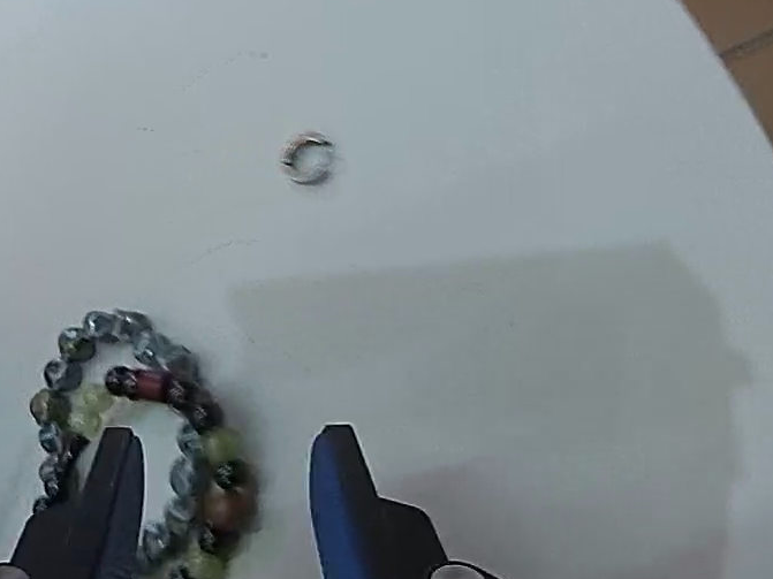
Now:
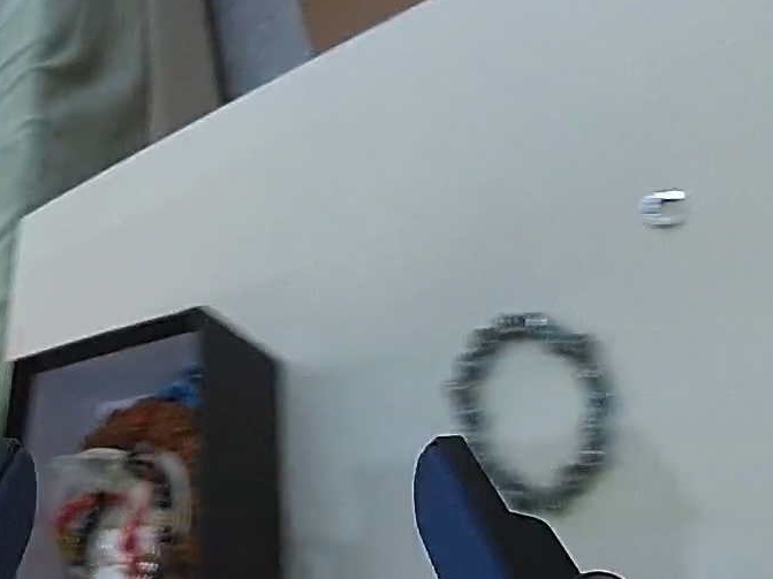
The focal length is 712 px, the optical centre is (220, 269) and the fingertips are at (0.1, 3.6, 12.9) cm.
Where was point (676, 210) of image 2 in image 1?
[323, 159]
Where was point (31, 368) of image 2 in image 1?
out of view
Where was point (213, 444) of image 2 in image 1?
out of view
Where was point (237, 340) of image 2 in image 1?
out of view
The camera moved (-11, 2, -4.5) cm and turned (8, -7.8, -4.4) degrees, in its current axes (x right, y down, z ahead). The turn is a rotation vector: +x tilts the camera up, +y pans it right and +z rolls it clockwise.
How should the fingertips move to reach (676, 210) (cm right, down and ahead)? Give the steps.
Match in image 1: (323, 159)
Lens distortion: too large to triangulate
Estimated depth ~ 21.5 cm
Right of the camera ~ 16.2 cm
Down from the camera ~ -2.1 cm
From the fingertips = (right, down, depth) - fingertips = (16.2, -2.1, 21.5) - (0.1, 3.6, 12.9) = (16.1, -5.7, 8.6) cm
If I closed now, would that point be between the fingertips? no
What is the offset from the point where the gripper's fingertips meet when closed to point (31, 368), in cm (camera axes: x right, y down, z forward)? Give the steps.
Match in image 1: out of view, so can't triangulate
Estimated depth ~ 30.1 cm
Right of the camera ~ -8.2 cm
Down from the camera ~ 4.3 cm
From the fingertips = (right, down, depth) - fingertips = (-8.2, 4.3, 30.1) - (0.1, 3.6, 12.9) = (-8.3, 0.7, 17.2) cm
If I closed now, would that point be between the fingertips? no
